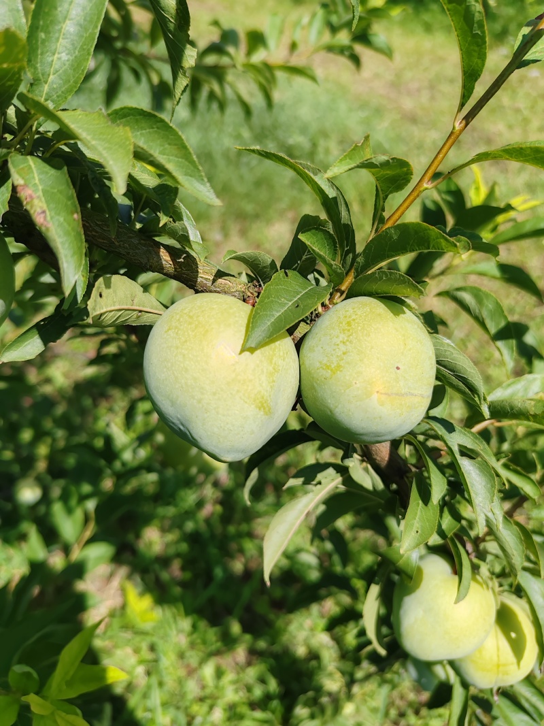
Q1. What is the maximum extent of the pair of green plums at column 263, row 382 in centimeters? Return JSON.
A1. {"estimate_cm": 11}

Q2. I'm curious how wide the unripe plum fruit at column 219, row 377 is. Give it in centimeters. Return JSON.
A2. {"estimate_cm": 6}

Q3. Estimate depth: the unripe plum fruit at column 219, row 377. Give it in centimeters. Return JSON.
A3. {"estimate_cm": 30}

